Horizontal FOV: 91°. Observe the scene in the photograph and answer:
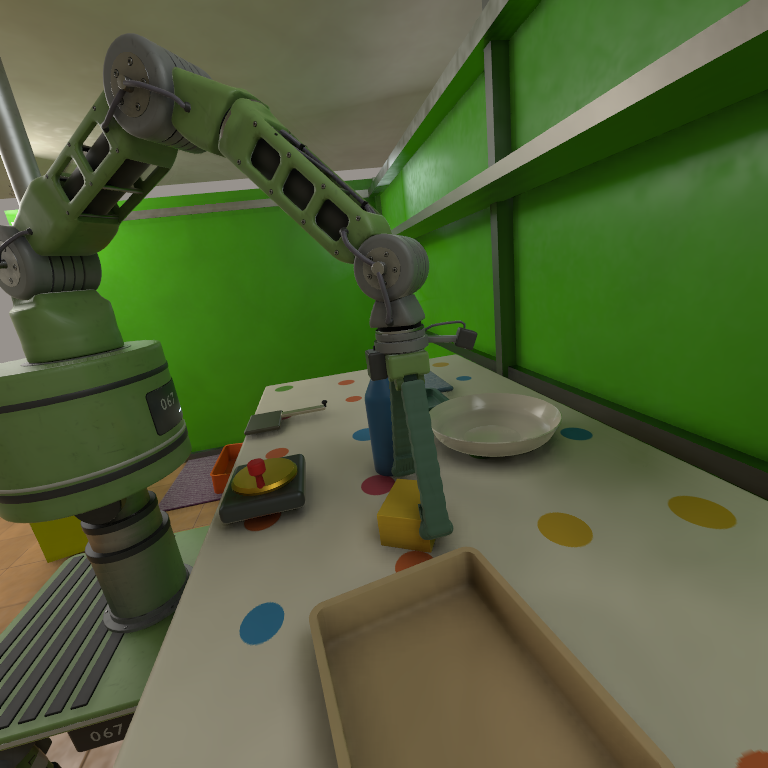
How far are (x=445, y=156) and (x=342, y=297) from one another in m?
1.481

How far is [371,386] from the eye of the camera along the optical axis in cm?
64.1

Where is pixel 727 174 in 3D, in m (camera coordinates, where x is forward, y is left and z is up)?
(0.536, -0.494, 0.301)

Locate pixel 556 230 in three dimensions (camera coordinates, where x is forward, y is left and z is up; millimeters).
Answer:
(911, -422, 375)

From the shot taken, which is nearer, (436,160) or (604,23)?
(604,23)

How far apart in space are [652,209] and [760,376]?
0.328 m

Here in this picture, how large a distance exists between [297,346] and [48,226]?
2260 mm

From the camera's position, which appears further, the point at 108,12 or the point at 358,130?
the point at 358,130

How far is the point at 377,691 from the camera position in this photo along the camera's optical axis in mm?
325

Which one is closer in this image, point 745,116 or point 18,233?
point 745,116

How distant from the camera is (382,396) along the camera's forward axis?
24.79 inches

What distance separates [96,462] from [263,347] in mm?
2216

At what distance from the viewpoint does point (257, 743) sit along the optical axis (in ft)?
0.995

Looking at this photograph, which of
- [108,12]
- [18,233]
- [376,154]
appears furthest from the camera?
[376,154]

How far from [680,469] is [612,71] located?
2.362ft

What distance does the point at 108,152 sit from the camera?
524mm

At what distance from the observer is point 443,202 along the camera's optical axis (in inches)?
41.55

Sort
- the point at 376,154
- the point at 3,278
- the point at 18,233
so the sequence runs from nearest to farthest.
the point at 18,233
the point at 3,278
the point at 376,154

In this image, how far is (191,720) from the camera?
1.069 feet

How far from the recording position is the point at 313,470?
28.85 inches

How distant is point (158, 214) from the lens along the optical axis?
2.443 metres

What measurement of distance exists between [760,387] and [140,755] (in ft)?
2.752

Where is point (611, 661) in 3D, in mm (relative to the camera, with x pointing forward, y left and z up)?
(329, -201, -245)
